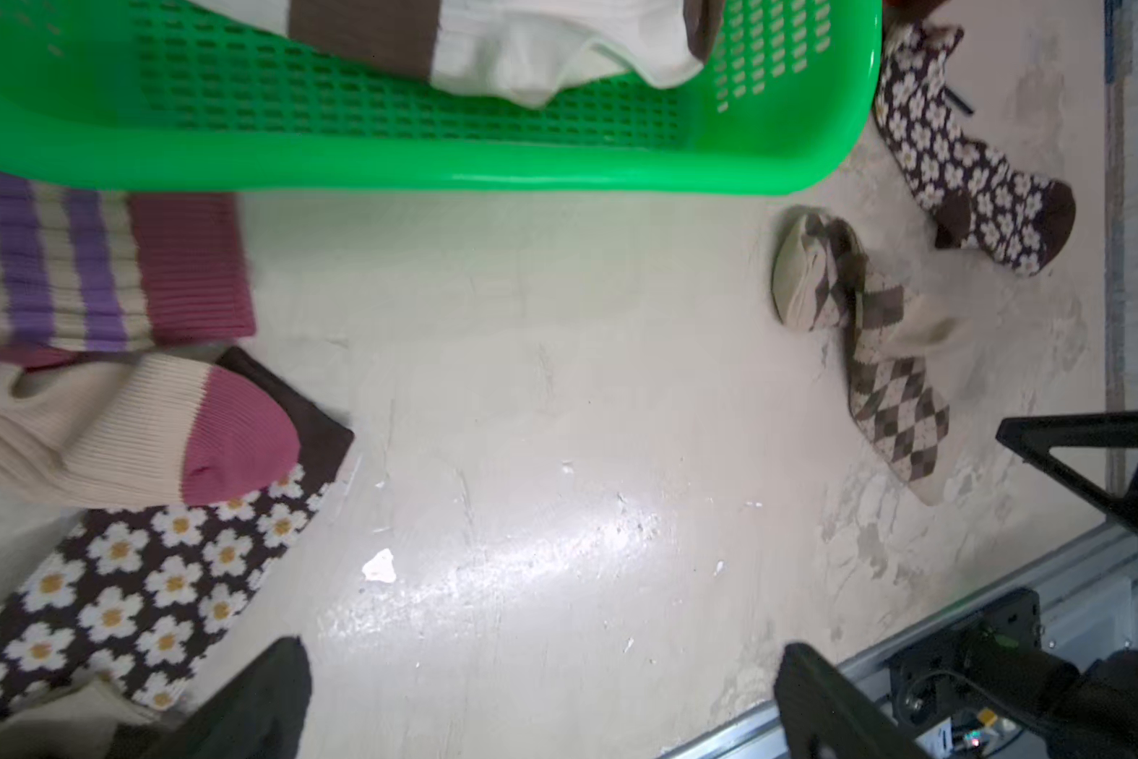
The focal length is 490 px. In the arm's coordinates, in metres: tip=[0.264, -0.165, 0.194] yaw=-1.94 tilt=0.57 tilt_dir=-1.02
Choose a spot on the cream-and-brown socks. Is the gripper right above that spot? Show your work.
Cream-and-brown socks: at (487, 37)
Spot straight below the gripper: (437, 484)
Offset right in the picture: about 0.022 m
Offset up in the picture: about 0.205 m
Picture right, in the arm's axes = (cos(yaw), sin(yaw)) = (cos(-1.94), sin(-1.94)) = (-0.361, -0.933)
Picture up, in the arm's axes = (-sin(yaw), cos(yaw)) = (0.933, -0.361)
Move = offset right * picture right + offset up * picture up = 0.022 * (-0.361, -0.933) + 0.205 * (0.933, -0.361) = (0.183, -0.095) m
Target = tip + move = (0.264, -0.165) + (0.183, -0.095) = (0.447, -0.260) m
Length of the move = sqrt(0.183^2 + (-0.095)^2) = 0.206 m
Lined up (within 0.02 m)? 0.206 >= 0.02, so no
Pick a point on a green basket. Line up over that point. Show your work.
Green basket: at (487, 173)
Spot straight below the gripper: (437, 484)
Offset right in the picture: about 0.004 m
Offset up in the picture: about 0.117 m
Picture right, in the arm's axes = (cos(yaw), sin(yaw)) = (cos(-1.94), sin(-1.94)) = (-0.361, -0.933)
Picture up, in the arm's axes = (-sin(yaw), cos(yaw)) = (0.933, -0.361)
Move = offset right * picture right + offset up * picture up = 0.004 * (-0.361, -0.933) + 0.117 * (0.933, -0.361) = (0.108, -0.046) m
Target = tip + move = (0.264, -0.165) + (0.108, -0.046) = (0.372, -0.211) m
Length of the move = sqrt(0.108^2 + (-0.046)^2) = 0.117 m
Lined up to begin with (within 0.02 m)? 0.117 >= 0.02, so no
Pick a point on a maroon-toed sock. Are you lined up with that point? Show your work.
Maroon-toed sock: at (111, 429)
Spot straight below the gripper: (437, 484)
Offset right in the picture: about -0.128 m
Offset up in the picture: about 0.034 m
Picture right, in the arm's axes = (cos(yaw), sin(yaw)) = (cos(-1.94), sin(-1.94)) = (-0.361, -0.933)
Picture up, in the arm's axes = (-sin(yaw), cos(yaw)) = (0.933, -0.361)
Move = offset right * picture right + offset up * picture up = -0.128 * (-0.361, -0.933) + 0.034 * (0.933, -0.361) = (0.078, 0.107) m
Target = tip + move = (0.264, -0.165) + (0.078, 0.107) = (0.342, -0.058) m
Length of the move = sqrt(0.078^2 + 0.107^2) = 0.132 m
Lined up (within 0.02 m)? 0.132 >= 0.02, so no
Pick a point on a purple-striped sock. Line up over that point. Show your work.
Purple-striped sock: at (20, 264)
Spot straight below the gripper: (437, 484)
Offset right in the picture: about -0.159 m
Offset up in the picture: about 0.094 m
Picture right, in the arm's axes = (cos(yaw), sin(yaw)) = (cos(-1.94), sin(-1.94)) = (-0.361, -0.933)
Picture up, in the arm's axes = (-sin(yaw), cos(yaw)) = (0.933, -0.361)
Move = offset right * picture right + offset up * picture up = -0.159 * (-0.361, -0.933) + 0.094 * (0.933, -0.361) = (0.145, 0.114) m
Target = tip + move = (0.264, -0.165) + (0.145, 0.114) = (0.409, -0.051) m
Length of the move = sqrt(0.145^2 + 0.114^2) = 0.184 m
Lined up to begin with (within 0.02 m)? 0.184 >= 0.02, so no
